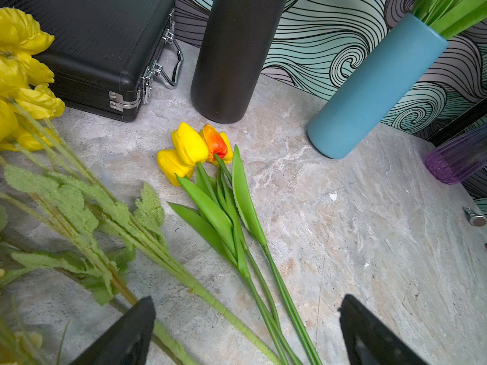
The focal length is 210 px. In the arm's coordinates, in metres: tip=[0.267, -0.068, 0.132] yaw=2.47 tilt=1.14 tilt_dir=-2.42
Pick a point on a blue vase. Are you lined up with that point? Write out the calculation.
Blue vase: at (412, 46)
Spot straight below the gripper: (196, 326)
Offset right in the image ≈ 0.211 m
Offset up in the image ≈ 0.292 m
Image right, in the arm's axes = (cos(yaw), sin(yaw)) = (cos(2.47), sin(2.47)) = (-0.783, 0.622)
Image up, in the arm's axes = (-sin(yaw), cos(yaw)) = (-0.622, -0.783)
Move = offset right × image right + offset up × image up = 0.211 × (-0.783, 0.622) + 0.292 × (-0.622, -0.783) = (-0.347, -0.097) m
Target = tip + move = (0.267, -0.068) + (-0.347, -0.097) = (-0.080, -0.165) m
Distance to move = √((-0.347)² + (-0.097)²) = 0.360 m
Lined up (within 0.02 m)? 0.360 ≥ 0.02, so no
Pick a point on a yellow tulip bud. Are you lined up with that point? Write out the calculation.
Yellow tulip bud: at (190, 147)
Spot straight below the gripper: (196, 326)
Offset right in the image ≈ -0.040 m
Offset up in the image ≈ 0.151 m
Image right, in the arm's axes = (cos(yaw), sin(yaw)) = (cos(2.47), sin(2.47)) = (-0.783, 0.622)
Image up, in the arm's axes = (-sin(yaw), cos(yaw)) = (-0.622, -0.783)
Move = offset right × image right + offset up × image up = -0.040 × (-0.783, 0.622) + 0.151 × (-0.622, -0.783) = (-0.063, -0.143) m
Target = tip + move = (0.267, -0.068) + (-0.063, -0.143) = (0.204, -0.211) m
Distance to move = √((-0.063)² + (-0.143)²) = 0.156 m
Lined up (within 0.02 m)? 0.156 ≥ 0.02, so no
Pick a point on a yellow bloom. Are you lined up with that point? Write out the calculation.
Yellow bloom: at (22, 38)
Spot straight below the gripper: (196, 326)
Offset right in the image ≈ -0.199 m
Offset up in the image ≈ 0.193 m
Image right, in the arm's axes = (cos(yaw), sin(yaw)) = (cos(2.47), sin(2.47)) = (-0.783, 0.622)
Image up, in the arm's axes = (-sin(yaw), cos(yaw)) = (-0.622, -0.783)
Move = offset right × image right + offset up × image up = -0.199 × (-0.783, 0.622) + 0.193 × (-0.622, -0.783) = (0.036, -0.275) m
Target = tip + move = (0.267, -0.068) + (0.036, -0.275) = (0.303, -0.343) m
Distance to move = √(0.036² + (-0.275)²) = 0.277 m
Lined up (within 0.02 m)? 0.277 ≥ 0.02, so no
